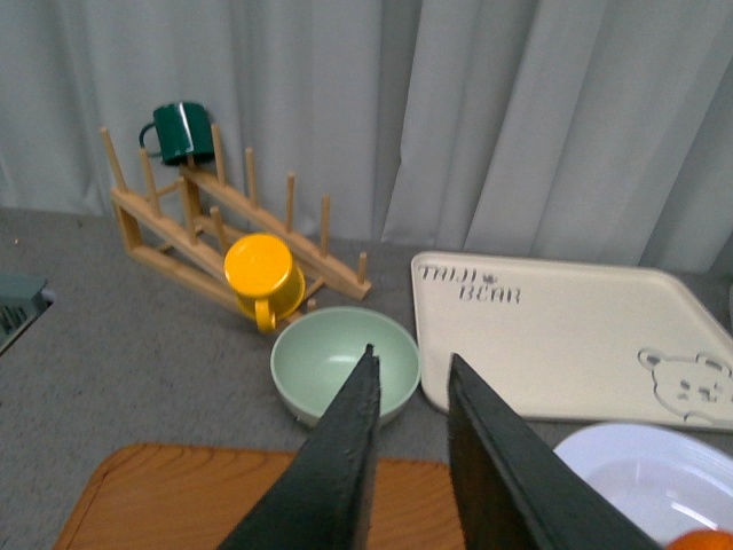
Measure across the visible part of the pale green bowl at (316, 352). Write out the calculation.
Actual size ≈ 13.4 cm
Edge pixels: (270, 368), (418, 364)
Size in the image = √((418 - 270)² + (368 - 364)²) = 148 px
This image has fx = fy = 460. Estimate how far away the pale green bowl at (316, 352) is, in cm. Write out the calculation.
Depth = focal length × actual size / size in the image = 460 × 13.4 / 148 = 41.6 cm
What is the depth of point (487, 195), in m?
0.626
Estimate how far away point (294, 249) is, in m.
0.588
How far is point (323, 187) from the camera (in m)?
0.641
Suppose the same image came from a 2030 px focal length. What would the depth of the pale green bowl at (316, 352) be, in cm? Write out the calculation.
Depth = focal length × actual size / size in the image = 2030 × 13.4 / 148 = 183.8 cm
